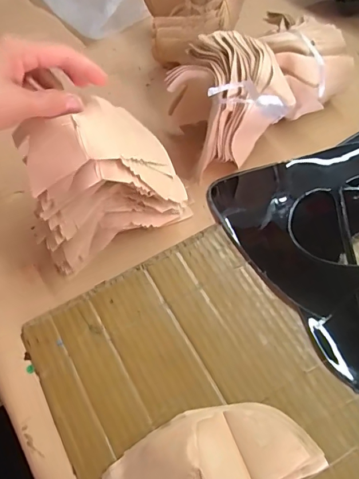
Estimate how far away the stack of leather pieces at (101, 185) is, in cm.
39.6
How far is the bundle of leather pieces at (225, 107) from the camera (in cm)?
45.0
